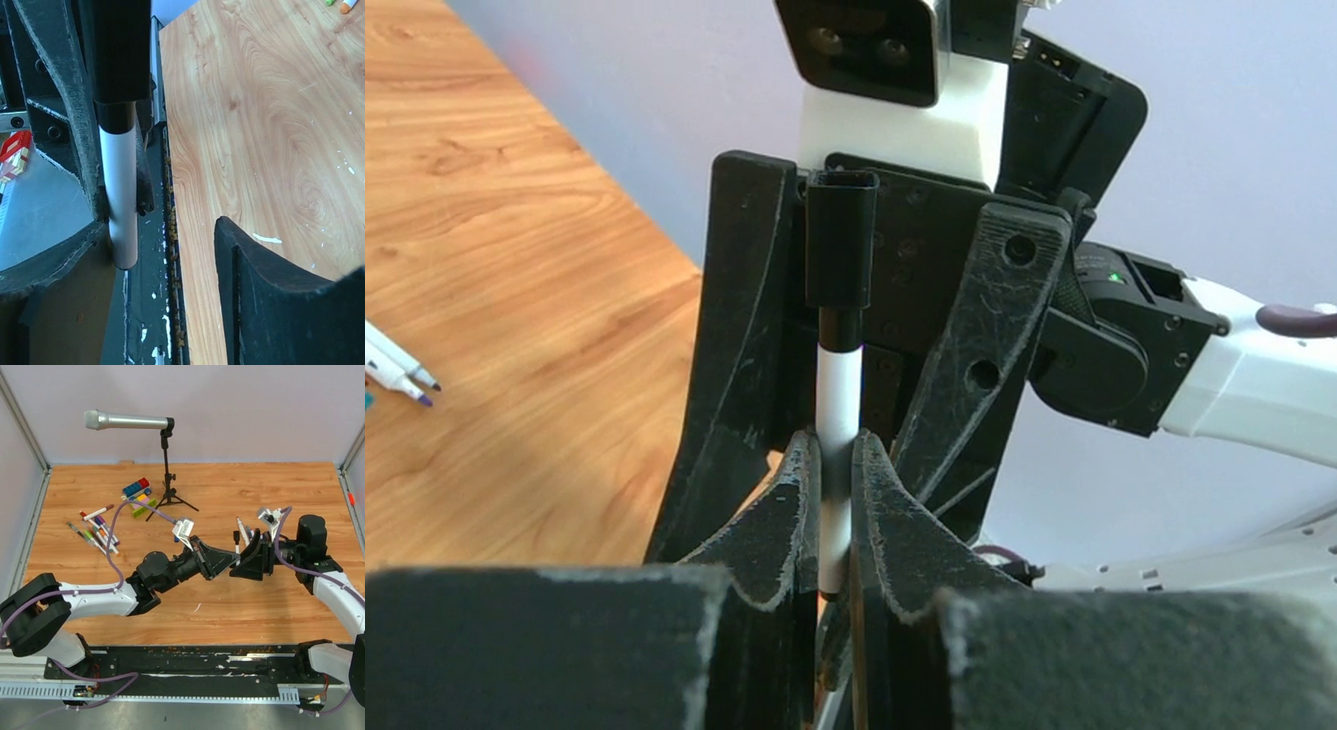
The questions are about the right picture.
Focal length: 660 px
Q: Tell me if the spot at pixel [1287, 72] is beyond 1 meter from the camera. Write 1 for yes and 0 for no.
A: 0
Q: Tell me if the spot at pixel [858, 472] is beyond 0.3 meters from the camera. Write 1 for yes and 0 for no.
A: 0
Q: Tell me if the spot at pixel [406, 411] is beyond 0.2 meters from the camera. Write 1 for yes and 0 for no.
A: 1
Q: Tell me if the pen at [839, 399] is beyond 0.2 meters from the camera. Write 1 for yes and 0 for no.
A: 0
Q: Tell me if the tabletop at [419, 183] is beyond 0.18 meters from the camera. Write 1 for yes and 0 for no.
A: 1
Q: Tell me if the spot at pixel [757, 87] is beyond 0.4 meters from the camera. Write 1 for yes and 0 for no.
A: 1
